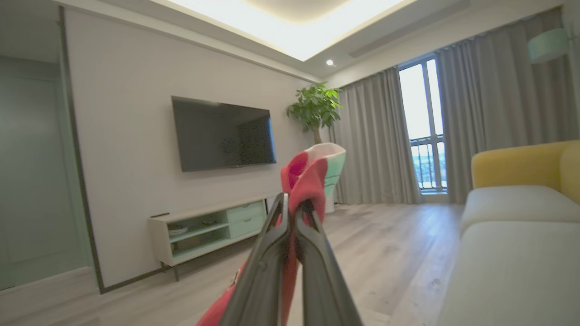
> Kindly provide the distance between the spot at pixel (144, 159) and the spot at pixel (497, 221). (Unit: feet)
8.2 feet.
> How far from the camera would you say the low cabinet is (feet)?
6.8 feet.
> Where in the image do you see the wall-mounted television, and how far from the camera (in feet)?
(221, 133), 7.9 feet
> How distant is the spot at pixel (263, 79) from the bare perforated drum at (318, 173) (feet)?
No bare perforated drum in view.
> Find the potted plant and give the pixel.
(315, 106)
